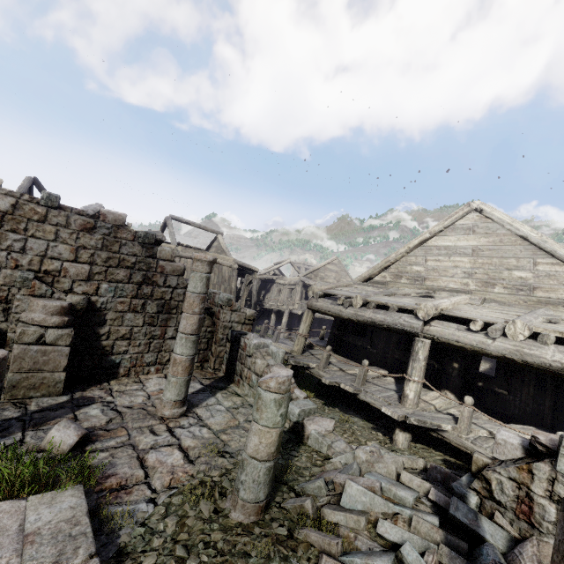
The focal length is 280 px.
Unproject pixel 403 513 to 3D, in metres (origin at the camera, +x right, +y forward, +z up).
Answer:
(1.67, 3.89, -3.19)

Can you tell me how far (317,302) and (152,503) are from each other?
7.54 meters

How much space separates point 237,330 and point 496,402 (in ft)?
26.2

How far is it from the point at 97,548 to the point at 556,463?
5.75 m

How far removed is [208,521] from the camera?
3.98m

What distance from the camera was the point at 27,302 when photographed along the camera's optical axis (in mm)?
6637

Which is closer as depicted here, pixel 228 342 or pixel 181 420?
pixel 181 420

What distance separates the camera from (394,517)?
3863 mm

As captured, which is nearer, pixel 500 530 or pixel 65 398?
pixel 500 530

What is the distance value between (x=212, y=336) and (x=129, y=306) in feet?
9.95

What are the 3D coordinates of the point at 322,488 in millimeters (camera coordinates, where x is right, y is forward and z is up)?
(673, 4629, -3392)

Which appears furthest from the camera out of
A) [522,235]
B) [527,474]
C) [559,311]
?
[522,235]

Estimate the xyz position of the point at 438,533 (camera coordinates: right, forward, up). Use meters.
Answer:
(1.97, 3.55, -3.17)

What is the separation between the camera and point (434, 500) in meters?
4.04

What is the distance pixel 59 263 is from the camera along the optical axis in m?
7.20

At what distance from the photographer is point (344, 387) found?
8156 mm

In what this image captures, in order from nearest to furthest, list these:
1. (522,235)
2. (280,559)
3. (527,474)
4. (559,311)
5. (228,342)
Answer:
(280,559) < (527,474) < (559,311) < (522,235) < (228,342)

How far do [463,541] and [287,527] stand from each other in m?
2.24

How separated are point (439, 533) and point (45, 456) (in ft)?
18.9

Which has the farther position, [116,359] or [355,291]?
[355,291]

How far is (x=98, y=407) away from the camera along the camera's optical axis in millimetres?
6598

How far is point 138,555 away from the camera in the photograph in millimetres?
3361

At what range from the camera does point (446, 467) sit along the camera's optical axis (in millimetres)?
6172
